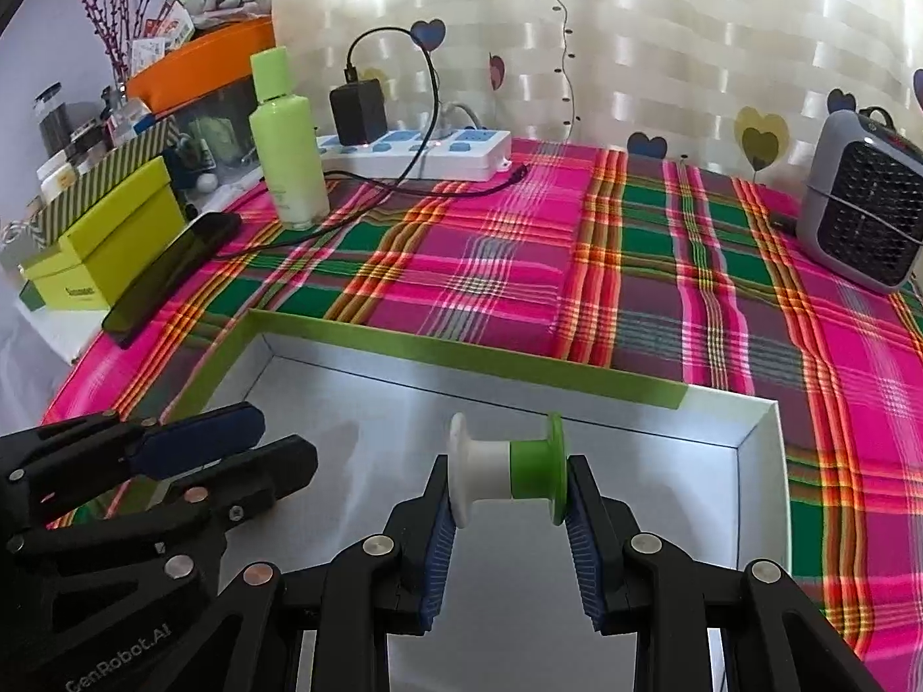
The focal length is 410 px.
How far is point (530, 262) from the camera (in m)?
0.239
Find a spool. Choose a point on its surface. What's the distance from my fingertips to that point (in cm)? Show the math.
Where the fingertips would meet: pixel (509, 477), depth ≈ 12.9 cm
Spool: pixel (482, 469), depth ≈ 10.2 cm
Forward = object depth − fingertip depth = 10.2 − 12.9 = -2.7 cm
Right of the fingertips ≈ -0.7 cm
Down from the fingertips ≈ -1.0 cm
Total distance = √(forward² + right² + down²) = √((-2.7)² + (-0.7)² + (-1.0)²) = 3.0 cm
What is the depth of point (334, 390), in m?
0.180
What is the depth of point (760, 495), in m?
0.121
